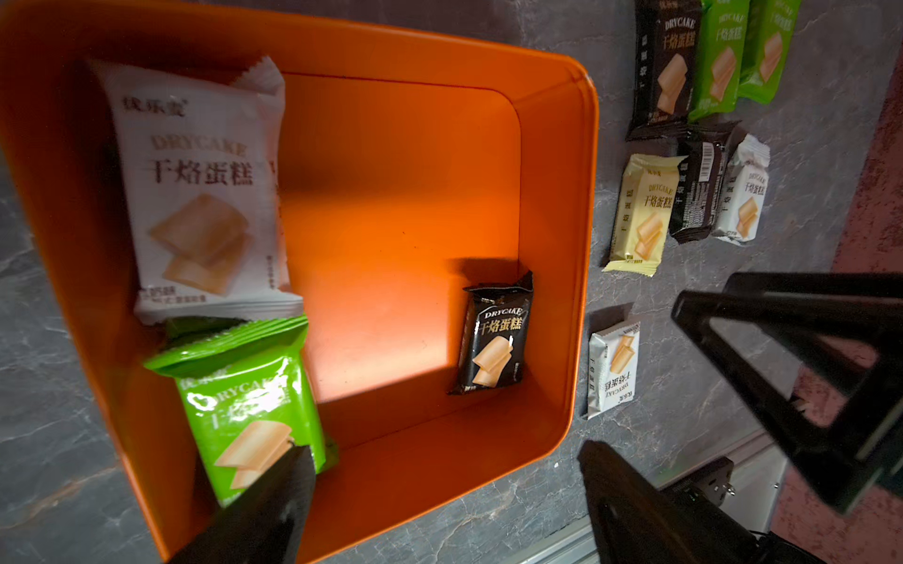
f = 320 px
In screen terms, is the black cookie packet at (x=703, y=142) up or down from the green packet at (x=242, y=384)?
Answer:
up
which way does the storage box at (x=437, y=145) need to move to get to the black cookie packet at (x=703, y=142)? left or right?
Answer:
right
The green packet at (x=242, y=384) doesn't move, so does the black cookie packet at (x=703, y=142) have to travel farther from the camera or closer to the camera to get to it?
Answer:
closer
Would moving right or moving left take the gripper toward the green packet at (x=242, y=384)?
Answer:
left
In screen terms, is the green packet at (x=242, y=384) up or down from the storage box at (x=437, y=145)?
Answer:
down
